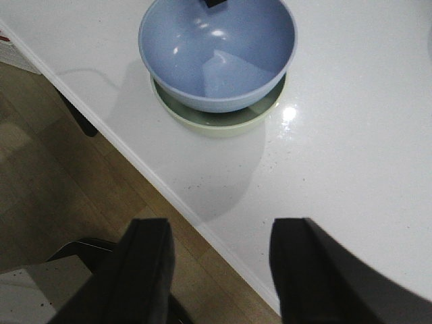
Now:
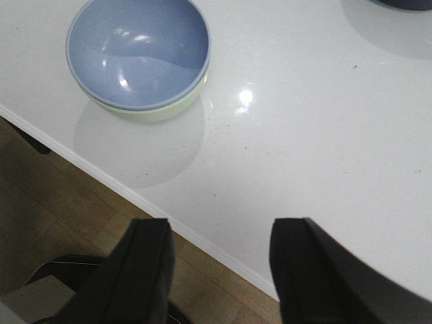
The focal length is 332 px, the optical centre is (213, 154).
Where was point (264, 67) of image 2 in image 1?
[336, 98]
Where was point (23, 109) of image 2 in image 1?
[93, 99]
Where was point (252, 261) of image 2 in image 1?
hidden
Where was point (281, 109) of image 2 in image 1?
[347, 146]
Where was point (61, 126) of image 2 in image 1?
[124, 123]
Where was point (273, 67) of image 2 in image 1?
[346, 100]
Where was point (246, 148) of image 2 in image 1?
[303, 179]
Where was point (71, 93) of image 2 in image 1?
[139, 92]
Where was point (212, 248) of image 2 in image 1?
[252, 277]
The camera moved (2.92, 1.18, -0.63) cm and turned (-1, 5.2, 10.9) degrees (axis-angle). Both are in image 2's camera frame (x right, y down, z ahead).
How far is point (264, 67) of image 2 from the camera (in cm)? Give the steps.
Same point in image 1: (336, 98)
Lens distortion: small
Without the rotation = (336, 98) rotated by (1, -5.2, -10.9) degrees = (290, 75)
Parallax in x = 290 - 264 = 26 px
Pixels from centre = 290 - 213 = 77 px
Depth = (focal length * move right - pixels from centre * move ahead) / parallax = (332 * 2.92 - 77 * (-0.63)) / 26 = (969.44 - (-48.51)) / 26 = 1017.95 / 26 = 39.2 cm
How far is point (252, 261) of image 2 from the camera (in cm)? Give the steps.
Same point in image 1: hidden, so can't triangulate
Depth by eye: about 30.7 cm
